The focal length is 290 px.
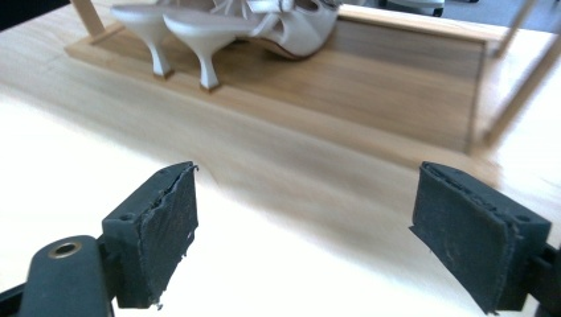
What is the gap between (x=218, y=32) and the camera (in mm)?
238

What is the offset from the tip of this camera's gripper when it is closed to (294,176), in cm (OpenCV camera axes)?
(0.2, 0.7, 9.8)

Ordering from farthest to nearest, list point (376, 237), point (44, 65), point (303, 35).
point (44, 65) > point (303, 35) > point (376, 237)

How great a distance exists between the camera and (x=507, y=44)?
29.7 cm

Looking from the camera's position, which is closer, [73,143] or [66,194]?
[66,194]

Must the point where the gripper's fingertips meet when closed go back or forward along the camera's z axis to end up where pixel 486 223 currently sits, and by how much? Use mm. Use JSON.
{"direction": "back", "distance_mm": 45}

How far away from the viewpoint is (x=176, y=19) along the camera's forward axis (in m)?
0.236

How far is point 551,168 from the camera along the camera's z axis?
0.203 meters

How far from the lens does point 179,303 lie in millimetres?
157

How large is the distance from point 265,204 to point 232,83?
0.142 m

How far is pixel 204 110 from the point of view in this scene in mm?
267

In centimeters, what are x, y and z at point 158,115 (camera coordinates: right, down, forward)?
(-11.3, -4.0, 26.6)

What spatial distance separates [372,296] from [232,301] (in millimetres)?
76

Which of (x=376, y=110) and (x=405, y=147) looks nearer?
(x=405, y=147)

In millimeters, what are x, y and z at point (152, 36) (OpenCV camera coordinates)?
(-112, -107, 252)

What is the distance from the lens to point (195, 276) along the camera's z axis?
166mm

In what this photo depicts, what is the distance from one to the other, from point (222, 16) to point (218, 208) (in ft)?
0.571

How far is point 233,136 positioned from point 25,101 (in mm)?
232

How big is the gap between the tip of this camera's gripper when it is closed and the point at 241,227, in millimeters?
89

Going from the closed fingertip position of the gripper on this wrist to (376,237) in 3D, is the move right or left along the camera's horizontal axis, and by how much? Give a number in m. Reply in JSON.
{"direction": "right", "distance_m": 0.050}

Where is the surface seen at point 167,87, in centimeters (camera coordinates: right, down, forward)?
(-11.5, -7.2, 29.3)

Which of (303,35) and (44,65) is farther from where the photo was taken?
(44,65)

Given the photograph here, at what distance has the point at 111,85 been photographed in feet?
1.001

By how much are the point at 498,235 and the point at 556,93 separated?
0.289 m

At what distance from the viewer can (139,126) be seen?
0.846 feet

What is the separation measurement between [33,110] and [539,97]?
0.477m

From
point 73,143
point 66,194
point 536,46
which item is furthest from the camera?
point 536,46
